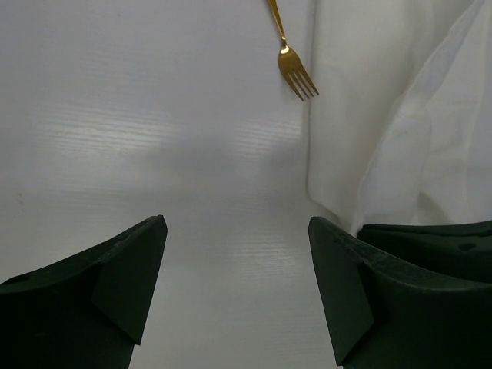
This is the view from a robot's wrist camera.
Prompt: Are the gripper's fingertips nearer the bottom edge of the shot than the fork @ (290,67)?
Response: yes

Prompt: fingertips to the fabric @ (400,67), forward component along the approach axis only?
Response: 22.9 centimeters

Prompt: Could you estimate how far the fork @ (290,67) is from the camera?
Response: 29.7 centimeters

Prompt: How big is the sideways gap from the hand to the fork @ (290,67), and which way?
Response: 4.9 centimeters to the right

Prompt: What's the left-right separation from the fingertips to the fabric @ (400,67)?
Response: 17.5 centimeters to the right

